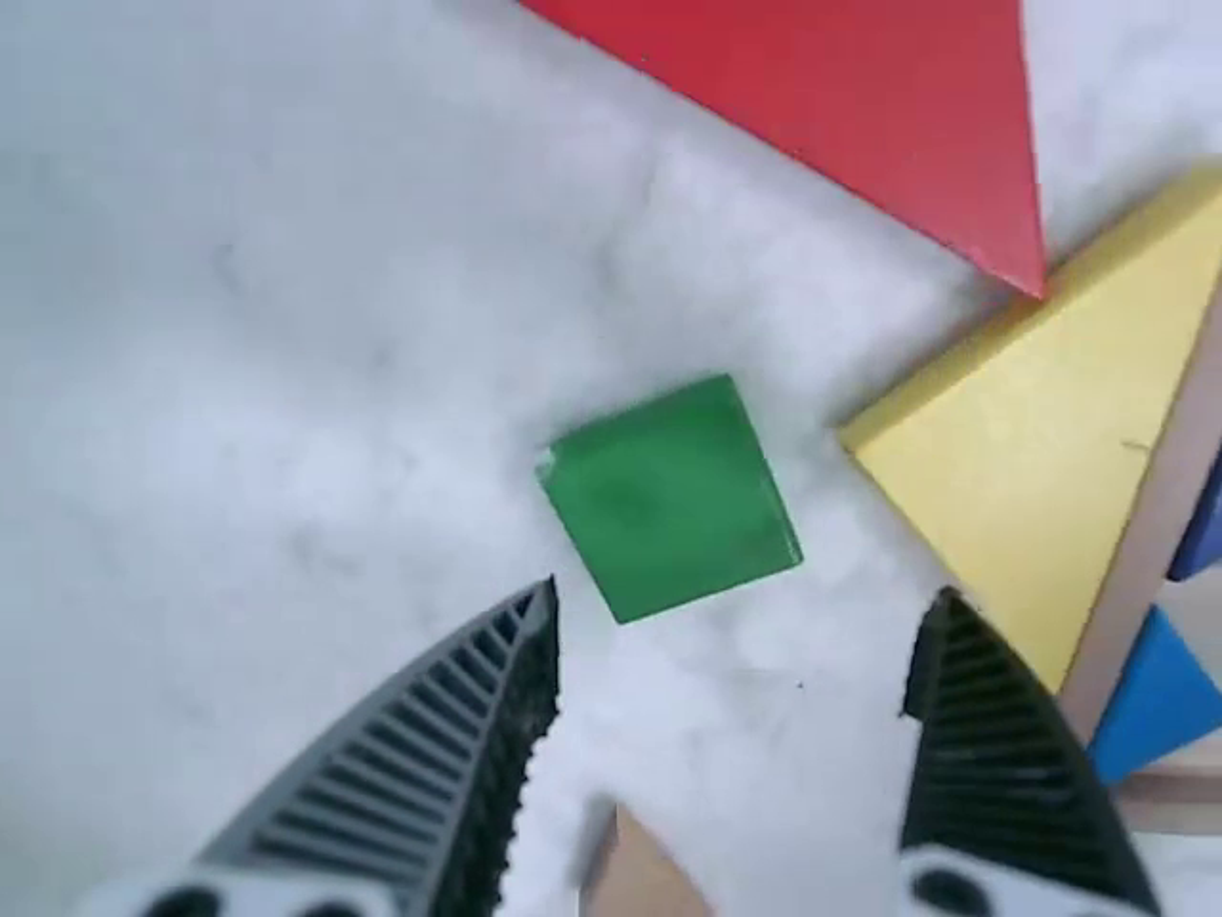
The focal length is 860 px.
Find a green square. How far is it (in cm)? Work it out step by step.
Position in the image: (669, 497)
Endpoints: (572, 539), (768, 465)
Size in the image = √((768 - 572)² + (539 - 465)²) = 210 px
Real size ≈ 3.5 cm
Depth = focal length · real size / size in the image = 860 · 3.5 / 210 = 14.3 cm
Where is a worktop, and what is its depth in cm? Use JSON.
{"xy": [231, 383], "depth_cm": 14.2}
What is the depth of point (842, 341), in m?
0.136
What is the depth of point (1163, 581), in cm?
15.3
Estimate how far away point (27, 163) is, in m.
0.126
